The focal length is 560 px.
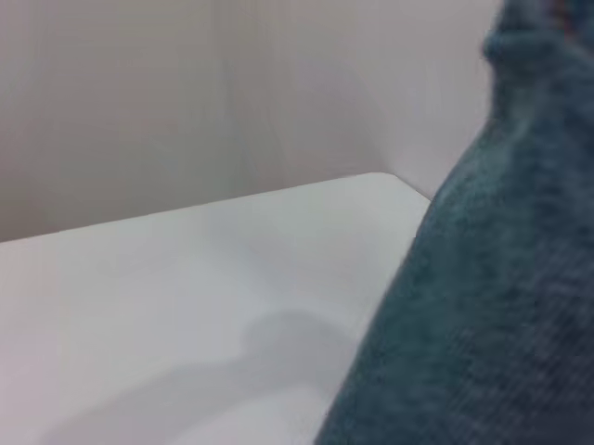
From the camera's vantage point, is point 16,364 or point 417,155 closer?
point 16,364

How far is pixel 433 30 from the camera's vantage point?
20.55 inches

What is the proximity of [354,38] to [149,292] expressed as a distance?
361 mm

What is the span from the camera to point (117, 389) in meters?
0.381

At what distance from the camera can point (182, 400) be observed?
1.213 feet

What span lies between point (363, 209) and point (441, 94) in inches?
5.65

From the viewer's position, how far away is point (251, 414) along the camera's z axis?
359 mm

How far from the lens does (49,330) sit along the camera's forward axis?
17.48 inches

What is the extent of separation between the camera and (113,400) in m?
0.374

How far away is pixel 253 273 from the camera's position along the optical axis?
1.656 ft

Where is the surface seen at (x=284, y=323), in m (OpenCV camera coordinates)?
(-0.015, 0.078, 0.440)

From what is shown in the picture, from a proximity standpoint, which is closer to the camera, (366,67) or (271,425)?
(271,425)

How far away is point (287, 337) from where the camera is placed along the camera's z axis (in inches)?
16.66

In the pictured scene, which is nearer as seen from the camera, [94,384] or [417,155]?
[94,384]

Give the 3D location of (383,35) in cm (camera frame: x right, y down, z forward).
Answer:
(8.4, -19.8, 59.3)

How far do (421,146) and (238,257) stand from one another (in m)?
0.226

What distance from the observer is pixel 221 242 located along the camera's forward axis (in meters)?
0.560

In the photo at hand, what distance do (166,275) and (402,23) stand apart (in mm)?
335

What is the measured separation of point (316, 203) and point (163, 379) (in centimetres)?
29.5

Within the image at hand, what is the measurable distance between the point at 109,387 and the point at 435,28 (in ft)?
1.342

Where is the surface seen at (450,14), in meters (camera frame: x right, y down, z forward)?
(0.129, -0.184, 0.497)
